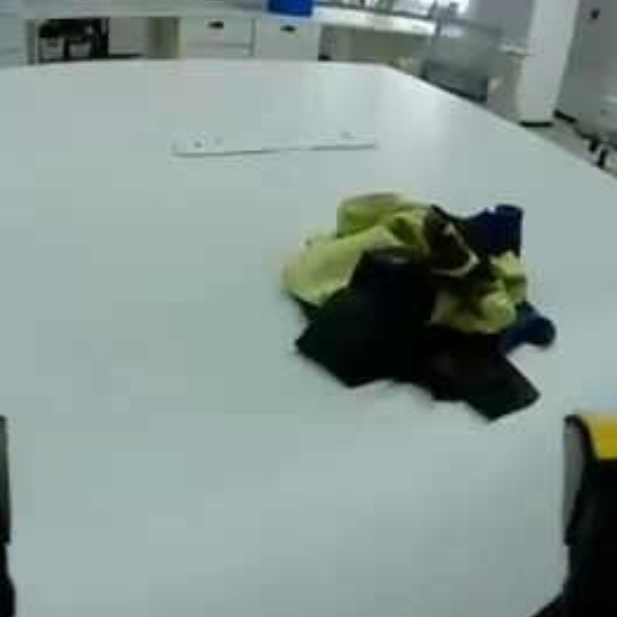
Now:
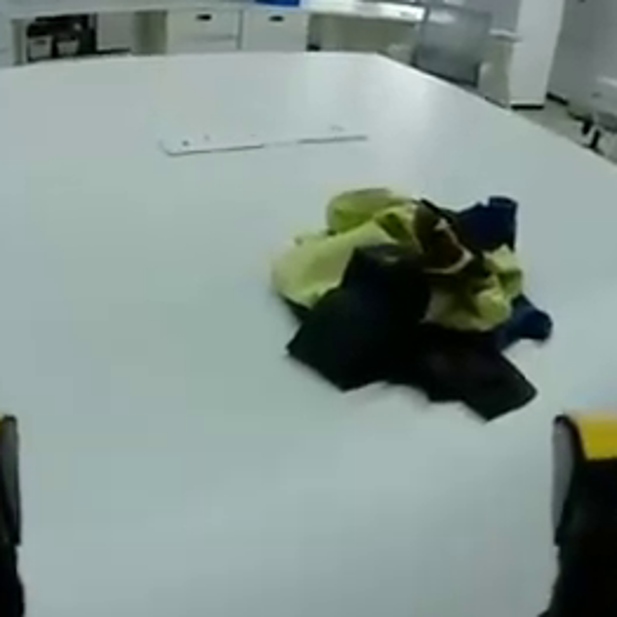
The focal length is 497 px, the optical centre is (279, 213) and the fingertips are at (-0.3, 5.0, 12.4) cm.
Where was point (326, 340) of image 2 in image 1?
[333, 337]
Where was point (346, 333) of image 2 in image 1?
[353, 331]
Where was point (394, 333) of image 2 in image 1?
[401, 332]
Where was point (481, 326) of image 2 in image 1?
[486, 328]
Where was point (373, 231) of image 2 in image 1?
[381, 235]
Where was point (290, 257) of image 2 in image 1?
[300, 258]
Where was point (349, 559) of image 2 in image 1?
[352, 553]
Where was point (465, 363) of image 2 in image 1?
[470, 365]
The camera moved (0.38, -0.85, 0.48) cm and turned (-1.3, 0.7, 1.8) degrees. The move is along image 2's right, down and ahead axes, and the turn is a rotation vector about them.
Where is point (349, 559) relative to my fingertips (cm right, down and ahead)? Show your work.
Same point in image 1: (352, 553)
Lens distortion: too large to triangulate
Depth by eye ≈ 19.5 cm
Right of the camera ≈ 3.4 cm
Down from the camera ≈ 16.6 cm
From the fingertips = (right, down, depth) - fingertips = (3.4, 16.6, 19.5) - (-0.3, 5.0, 12.4) = (3.7, 11.6, 7.1) cm
Would closing now pinch that exact spot? no
